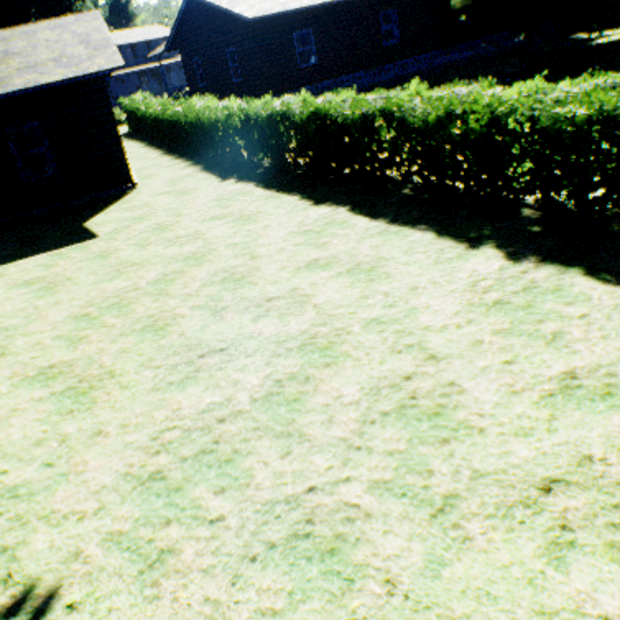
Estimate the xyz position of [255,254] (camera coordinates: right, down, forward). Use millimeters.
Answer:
(-944, -965, 8711)

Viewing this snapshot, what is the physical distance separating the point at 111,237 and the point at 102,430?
7.03 metres

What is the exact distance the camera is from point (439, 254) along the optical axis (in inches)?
295

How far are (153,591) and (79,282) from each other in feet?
21.7

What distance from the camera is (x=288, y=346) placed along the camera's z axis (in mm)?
6015

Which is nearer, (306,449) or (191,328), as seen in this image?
(306,449)

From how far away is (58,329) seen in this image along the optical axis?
24.2 ft

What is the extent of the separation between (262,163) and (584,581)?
13.6 meters

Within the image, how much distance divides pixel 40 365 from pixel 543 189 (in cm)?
722

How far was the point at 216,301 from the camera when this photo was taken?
7332mm

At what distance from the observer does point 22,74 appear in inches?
505

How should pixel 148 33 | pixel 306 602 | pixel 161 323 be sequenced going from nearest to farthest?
pixel 306 602 < pixel 161 323 < pixel 148 33

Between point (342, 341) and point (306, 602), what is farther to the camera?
point (342, 341)

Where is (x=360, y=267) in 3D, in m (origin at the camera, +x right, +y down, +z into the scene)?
(0.67, -0.64, 7.55)

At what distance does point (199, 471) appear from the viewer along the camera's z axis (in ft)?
14.8

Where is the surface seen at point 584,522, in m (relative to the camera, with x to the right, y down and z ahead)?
(1.63, 1.25, 3.71)

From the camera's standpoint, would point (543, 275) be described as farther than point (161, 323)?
No

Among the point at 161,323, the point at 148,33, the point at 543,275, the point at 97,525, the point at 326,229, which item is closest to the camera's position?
the point at 97,525

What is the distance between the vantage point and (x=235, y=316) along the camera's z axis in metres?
6.84

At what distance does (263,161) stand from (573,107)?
10001 mm

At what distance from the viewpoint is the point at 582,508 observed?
380 centimetres

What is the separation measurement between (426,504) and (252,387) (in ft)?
6.82

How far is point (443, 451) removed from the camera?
172 inches
